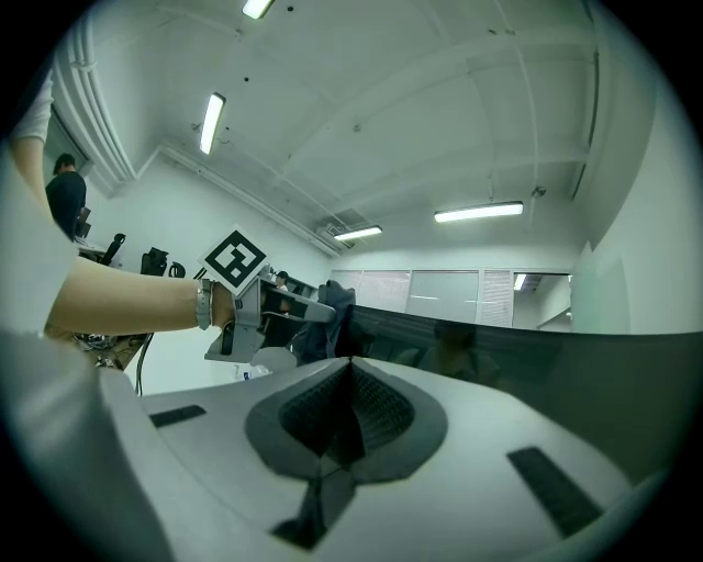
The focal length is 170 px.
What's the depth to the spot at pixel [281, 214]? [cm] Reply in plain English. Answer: In camera coordinates, the spot at pixel [281, 214] has a depth of 323 cm.
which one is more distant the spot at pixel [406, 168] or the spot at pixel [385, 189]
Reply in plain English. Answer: Seen from the camera, of the spot at pixel [406, 168] and the spot at pixel [385, 189] the further one is the spot at pixel [385, 189].
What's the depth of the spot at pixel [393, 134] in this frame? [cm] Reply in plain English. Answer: The photo places the spot at pixel [393, 134] at a depth of 174 cm.
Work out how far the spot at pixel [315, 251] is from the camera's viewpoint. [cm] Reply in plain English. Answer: Looking through the camera, the spot at pixel [315, 251] is about 415 cm away.
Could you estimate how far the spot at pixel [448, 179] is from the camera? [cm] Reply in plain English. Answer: The distance from the camera to the spot at pixel [448, 179] is 216 cm.
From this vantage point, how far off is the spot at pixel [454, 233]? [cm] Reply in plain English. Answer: The depth of the spot at pixel [454, 233] is 257 cm.
